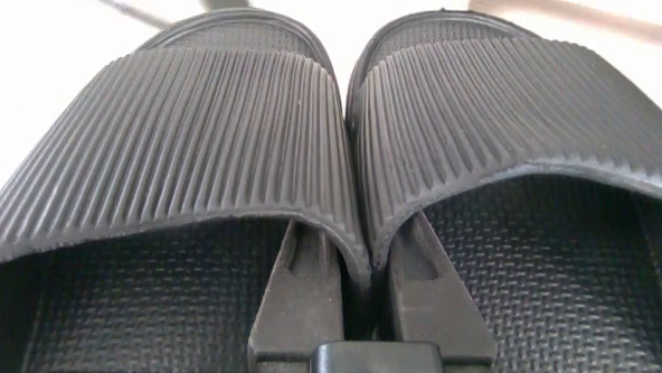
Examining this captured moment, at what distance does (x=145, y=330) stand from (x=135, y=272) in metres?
0.016

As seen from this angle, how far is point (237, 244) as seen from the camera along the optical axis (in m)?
0.101

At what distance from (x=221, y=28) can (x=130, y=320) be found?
9.7cm

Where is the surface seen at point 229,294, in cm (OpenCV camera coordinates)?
(-2.7, 2.9, 9.8)

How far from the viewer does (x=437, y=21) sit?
0.127 meters

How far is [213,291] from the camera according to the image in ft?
0.323

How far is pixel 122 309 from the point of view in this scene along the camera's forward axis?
3.68 inches

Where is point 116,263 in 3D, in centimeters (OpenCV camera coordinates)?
(-5.8, 2.1, 9.8)

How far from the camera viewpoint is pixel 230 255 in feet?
0.333

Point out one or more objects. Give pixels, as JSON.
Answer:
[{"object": "black slippers", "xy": [217, 130]}]

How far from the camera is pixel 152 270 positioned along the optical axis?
10.0 centimetres

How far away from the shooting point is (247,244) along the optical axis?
0.102 m

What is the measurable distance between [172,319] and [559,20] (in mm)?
492

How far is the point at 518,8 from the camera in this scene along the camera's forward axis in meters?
0.426
